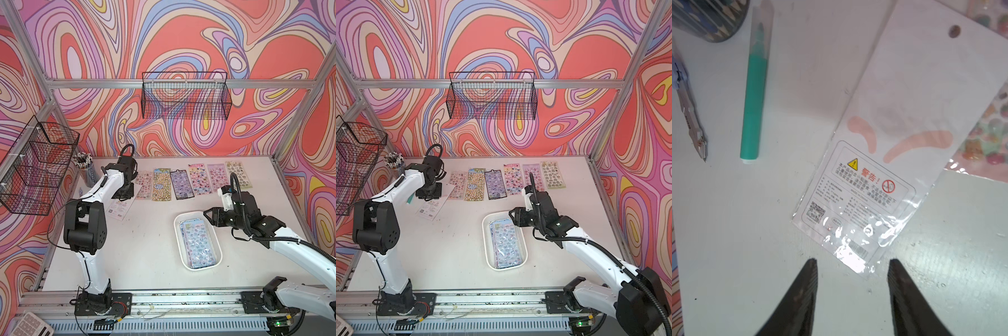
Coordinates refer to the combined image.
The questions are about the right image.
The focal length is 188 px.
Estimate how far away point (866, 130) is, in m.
0.169
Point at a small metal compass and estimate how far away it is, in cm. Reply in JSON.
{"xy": [683, 96], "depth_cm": 20.8}
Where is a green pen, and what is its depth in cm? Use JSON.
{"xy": [753, 96], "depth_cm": 18.1}
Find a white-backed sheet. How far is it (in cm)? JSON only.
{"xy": [886, 130], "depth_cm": 16.5}
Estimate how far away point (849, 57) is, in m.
0.162
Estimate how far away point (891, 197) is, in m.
0.174
